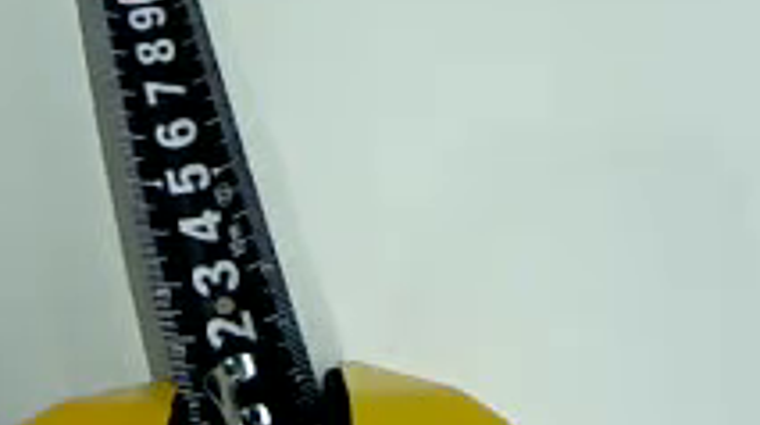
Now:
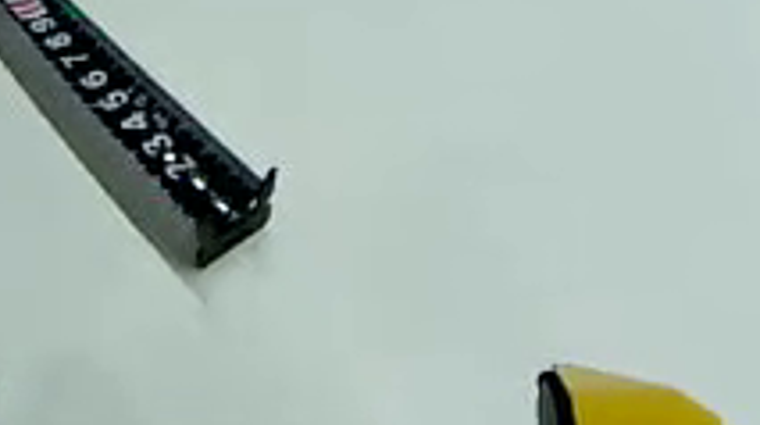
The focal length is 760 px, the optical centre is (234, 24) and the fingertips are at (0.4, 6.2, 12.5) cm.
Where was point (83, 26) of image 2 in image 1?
[190, 13]
